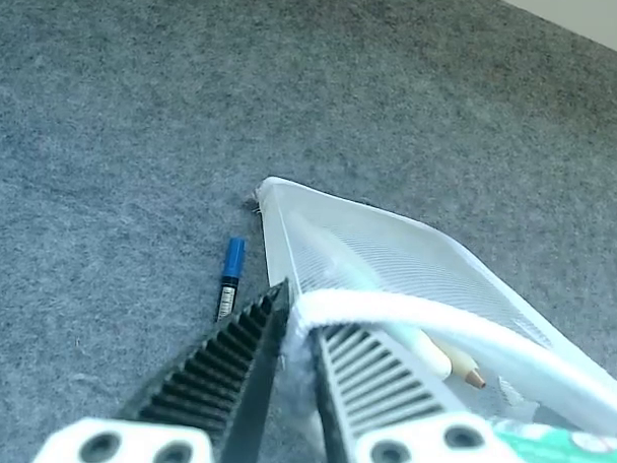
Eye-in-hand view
(1) Find the distance between the spot at <481, 64> and the camera.
a) 41 centimetres
b) 4 centimetres
c) 9 centimetres
d) 19 centimetres
Solution: a
(2) How much further from the camera does the spot at <418, 66> appear to be than the spot at <233, 182>?
a) 14 centimetres
b) 7 centimetres
Solution: b
(3) What is the distance between the camera and the spot at <51, 368>?
a) 13 centimetres
b) 26 centimetres
c) 6 centimetres
Solution: b
(4) So how far away from us is the spot at <186, 440> in this picture?
a) 7 centimetres
b) 29 centimetres
c) 18 centimetres
d) 12 centimetres
Solution: a
(5) How far does the camera sit from the spot at <68, 145>?
a) 31 centimetres
b) 146 centimetres
c) 67 centimetres
d) 14 centimetres
Solution: a
(6) For this image, determine the depth of the spot at <568, 95>.
a) 42 centimetres
b) 24 centimetres
c) 8 centimetres
d) 14 centimetres
Solution: a
